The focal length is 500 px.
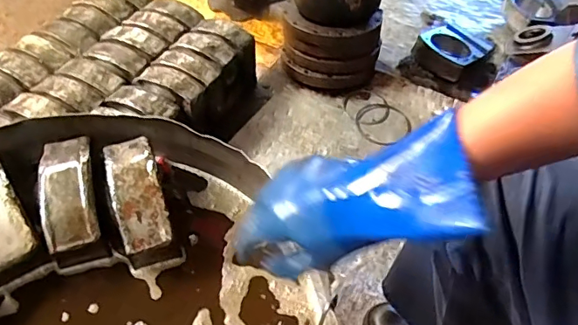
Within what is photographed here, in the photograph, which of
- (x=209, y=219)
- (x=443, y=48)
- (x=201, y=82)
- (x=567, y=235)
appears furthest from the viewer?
(x=443, y=48)

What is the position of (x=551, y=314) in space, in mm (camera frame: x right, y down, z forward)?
(249, 144, 470)

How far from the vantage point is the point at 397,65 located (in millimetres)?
1445

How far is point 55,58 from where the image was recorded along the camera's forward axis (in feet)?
3.85

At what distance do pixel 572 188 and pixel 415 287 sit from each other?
27.2cm

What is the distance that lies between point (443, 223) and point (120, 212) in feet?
1.26

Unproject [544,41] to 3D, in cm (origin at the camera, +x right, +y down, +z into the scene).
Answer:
(73.1, -34.6, 141.9)

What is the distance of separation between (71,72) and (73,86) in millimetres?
57

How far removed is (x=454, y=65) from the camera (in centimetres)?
132.1

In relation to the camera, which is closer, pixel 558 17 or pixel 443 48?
pixel 443 48

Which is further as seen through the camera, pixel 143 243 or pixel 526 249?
pixel 143 243

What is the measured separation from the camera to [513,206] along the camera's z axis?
48.9 centimetres

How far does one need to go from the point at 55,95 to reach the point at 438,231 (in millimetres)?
943

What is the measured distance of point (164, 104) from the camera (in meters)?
1.05

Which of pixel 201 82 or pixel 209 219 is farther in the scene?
pixel 201 82

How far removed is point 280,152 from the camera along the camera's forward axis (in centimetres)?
116.4

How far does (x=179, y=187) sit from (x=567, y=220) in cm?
47.9

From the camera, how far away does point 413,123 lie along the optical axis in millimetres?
1246

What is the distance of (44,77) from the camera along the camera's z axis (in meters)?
1.13

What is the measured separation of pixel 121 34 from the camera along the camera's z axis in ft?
4.00

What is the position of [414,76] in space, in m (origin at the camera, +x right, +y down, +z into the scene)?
(0.344, -0.236, 1.360)

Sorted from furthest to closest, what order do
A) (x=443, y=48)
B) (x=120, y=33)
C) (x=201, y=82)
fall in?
(x=443, y=48) > (x=120, y=33) > (x=201, y=82)

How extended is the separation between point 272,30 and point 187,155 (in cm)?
93.4
